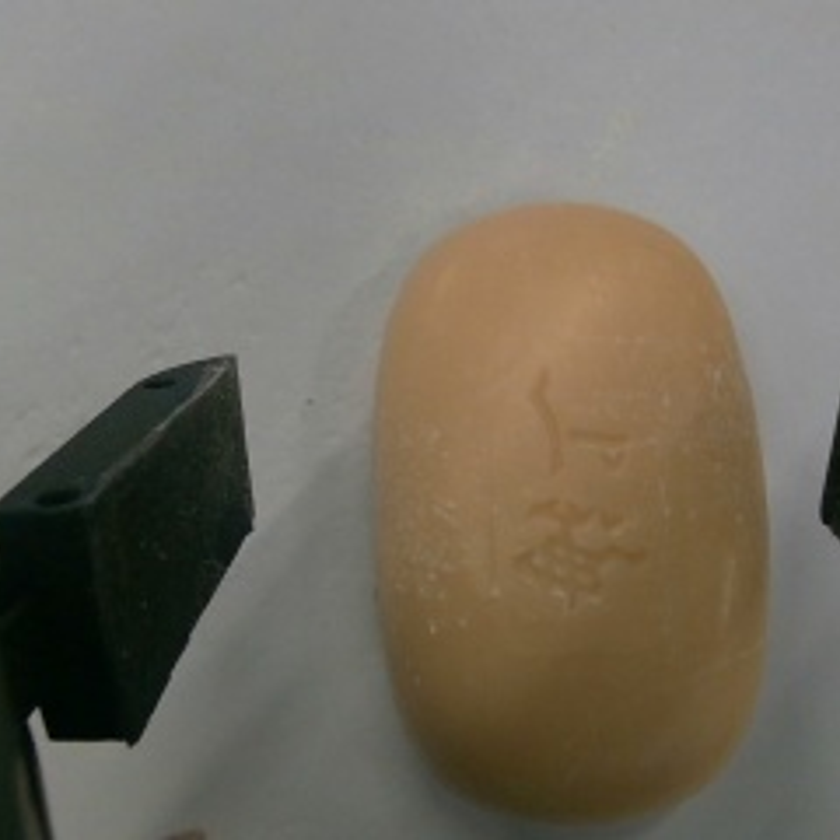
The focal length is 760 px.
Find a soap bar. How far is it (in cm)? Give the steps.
Position in the image: (568, 470)
Endpoints: (376, 512), (764, 512)
Size in pixels = 764 - 376 = 388 px
True size ≈ 5.7 cm
Depth = focal length * true size / size in pixels = 760 * 5.7 / 388 = 11.2 cm
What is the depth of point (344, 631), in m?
0.127
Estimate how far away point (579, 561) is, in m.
0.104
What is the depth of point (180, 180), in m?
0.141
